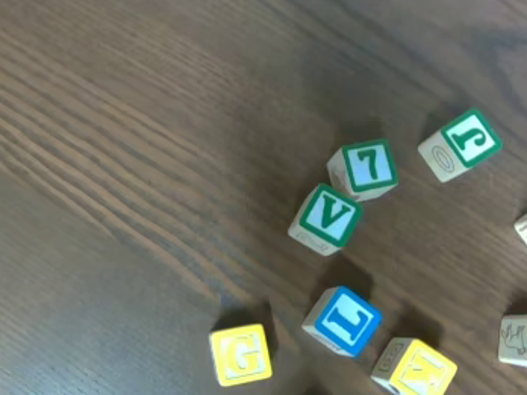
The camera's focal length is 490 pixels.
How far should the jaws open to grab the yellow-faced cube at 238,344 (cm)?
3.0 centimetres
